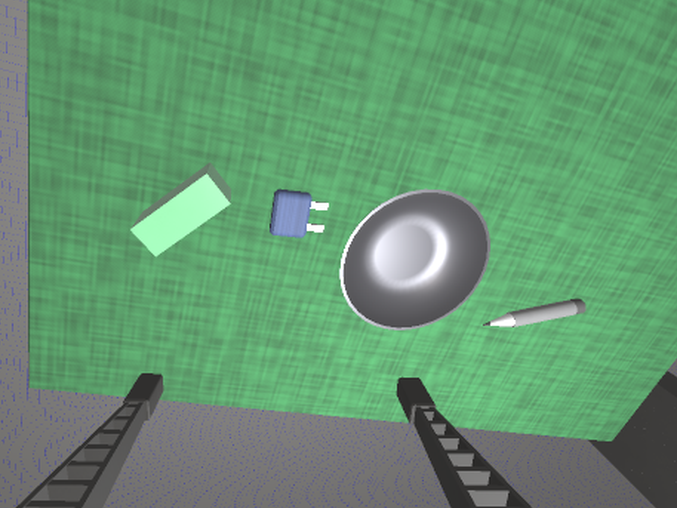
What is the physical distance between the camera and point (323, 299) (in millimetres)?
406

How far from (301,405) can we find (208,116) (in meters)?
0.346

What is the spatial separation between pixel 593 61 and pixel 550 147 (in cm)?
7.7

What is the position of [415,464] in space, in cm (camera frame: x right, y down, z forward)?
(28.7, 83.7, 156.6)

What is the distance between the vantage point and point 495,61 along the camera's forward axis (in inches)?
13.77

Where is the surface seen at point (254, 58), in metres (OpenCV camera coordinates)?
(-0.070, -0.158, 0.295)

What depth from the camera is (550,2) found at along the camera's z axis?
1.122 ft

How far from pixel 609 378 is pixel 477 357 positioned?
21.1cm

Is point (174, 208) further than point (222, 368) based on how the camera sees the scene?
No

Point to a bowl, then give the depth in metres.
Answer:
[415, 259], 0.409 metres

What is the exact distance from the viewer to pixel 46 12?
24.4 cm

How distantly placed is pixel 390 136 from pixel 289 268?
15.8cm

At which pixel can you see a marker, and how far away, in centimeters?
(539, 313), 46.9 centimeters

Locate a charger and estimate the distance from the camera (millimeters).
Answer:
[294, 214], 341 millimeters

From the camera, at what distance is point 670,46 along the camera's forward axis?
38.8 cm

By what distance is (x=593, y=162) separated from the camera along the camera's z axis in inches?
16.52

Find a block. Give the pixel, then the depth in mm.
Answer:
[182,209], 282 mm

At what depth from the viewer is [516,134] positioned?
38.4cm

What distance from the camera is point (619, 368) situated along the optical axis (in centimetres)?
56.9

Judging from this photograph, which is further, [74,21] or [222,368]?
[222,368]
